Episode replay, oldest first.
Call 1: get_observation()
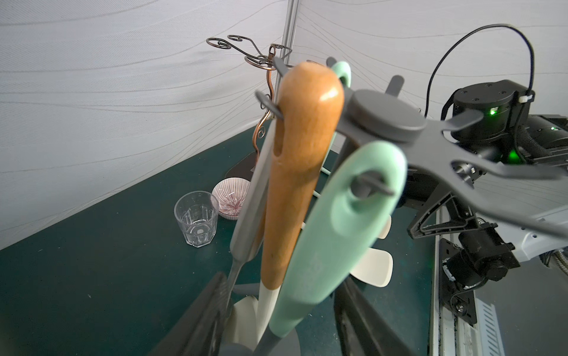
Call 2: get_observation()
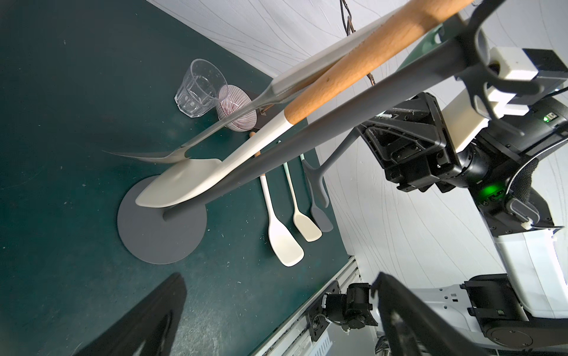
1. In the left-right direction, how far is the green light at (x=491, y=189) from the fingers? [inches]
9.9 right
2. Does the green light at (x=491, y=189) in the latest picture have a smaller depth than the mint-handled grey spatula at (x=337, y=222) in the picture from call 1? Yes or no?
no
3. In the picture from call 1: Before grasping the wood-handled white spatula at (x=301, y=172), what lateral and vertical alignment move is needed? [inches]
0.3 right; 2.3 up
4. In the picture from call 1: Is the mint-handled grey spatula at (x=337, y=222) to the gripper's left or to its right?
right
